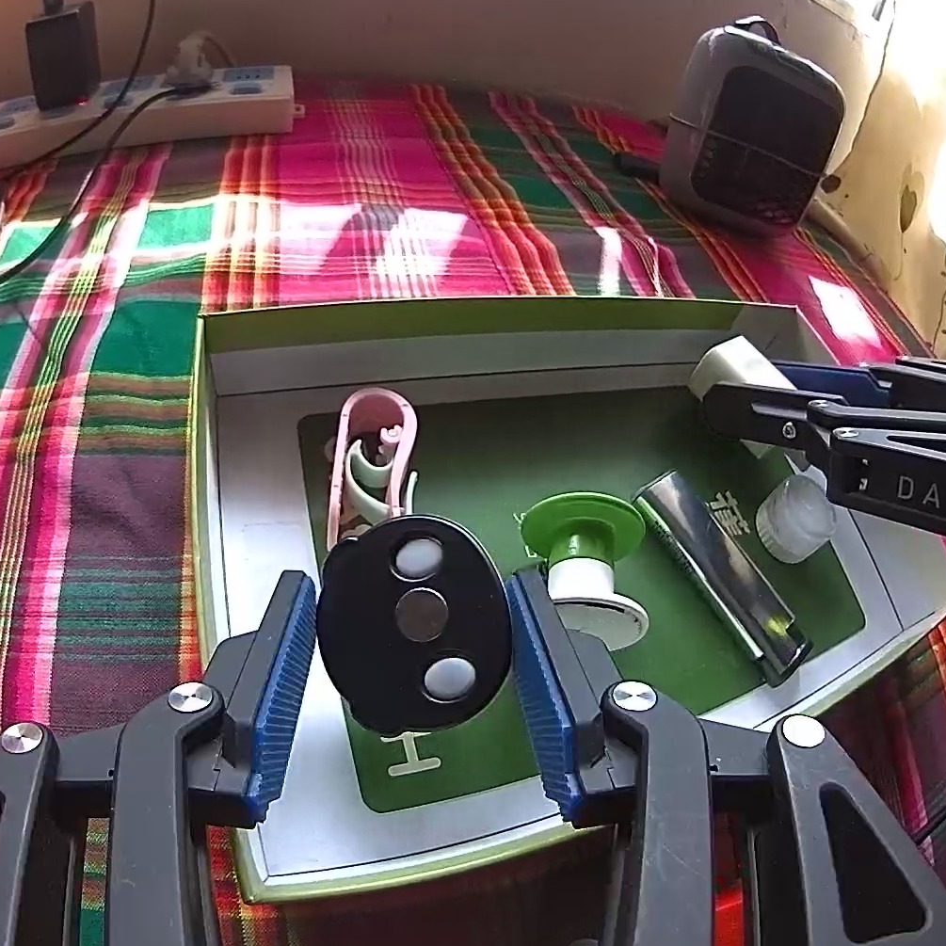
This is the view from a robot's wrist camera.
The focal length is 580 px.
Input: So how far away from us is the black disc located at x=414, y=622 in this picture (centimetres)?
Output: It's 11.0 centimetres away.
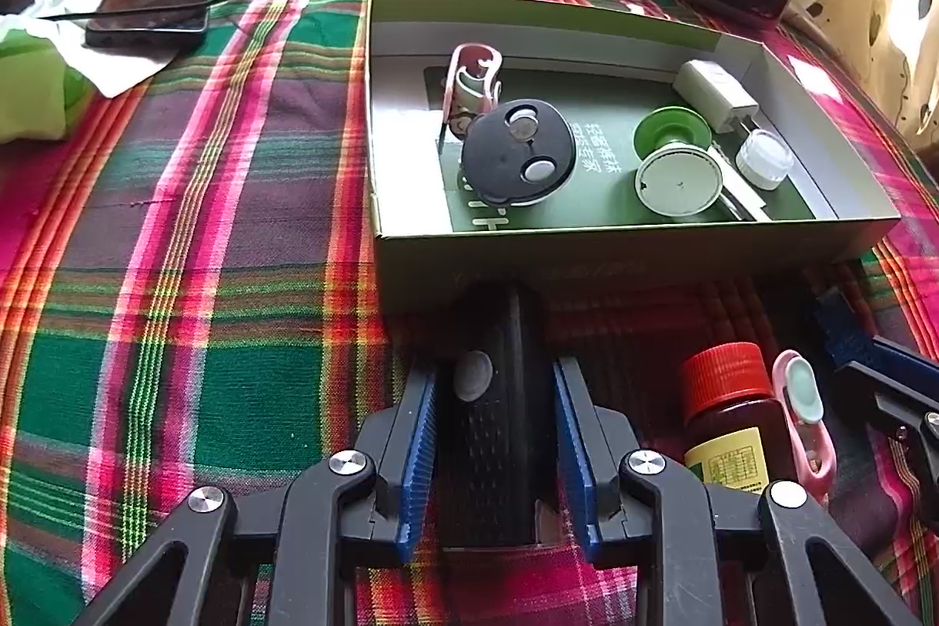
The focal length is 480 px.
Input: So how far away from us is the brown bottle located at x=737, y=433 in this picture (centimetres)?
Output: It's 10.3 centimetres away.
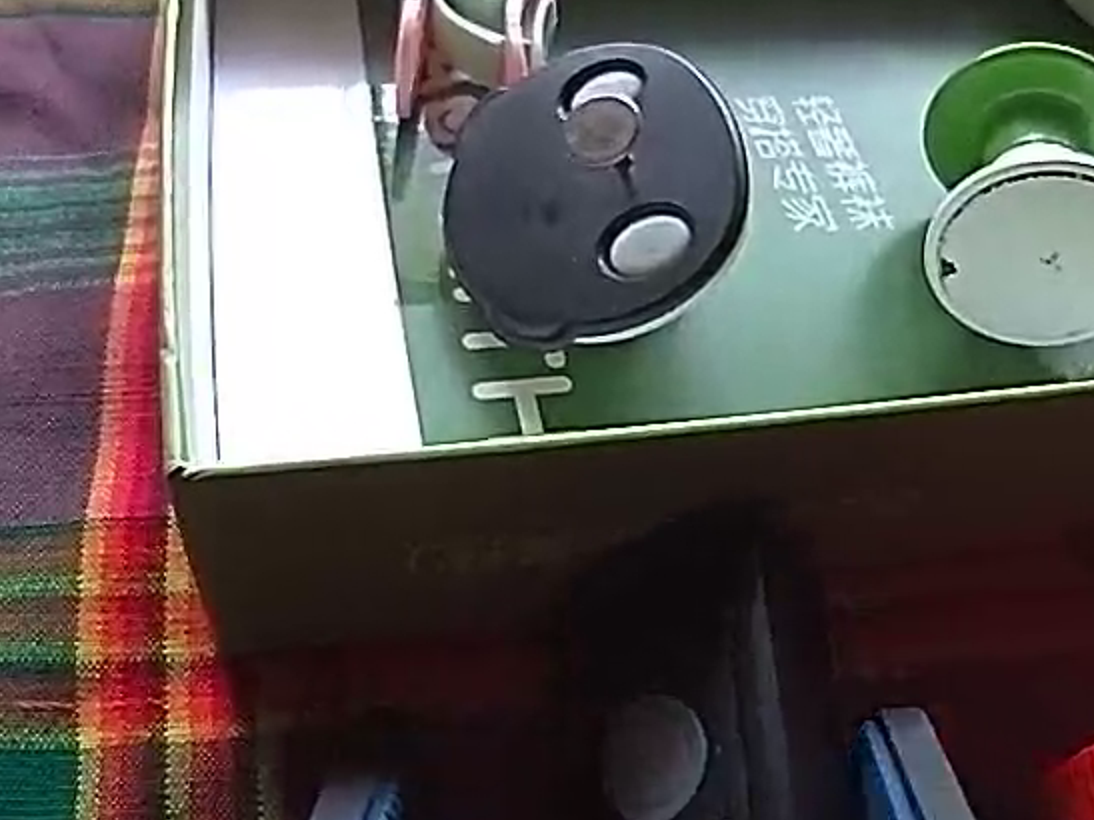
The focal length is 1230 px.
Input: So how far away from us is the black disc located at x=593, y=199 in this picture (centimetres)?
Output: It's 15.6 centimetres away.
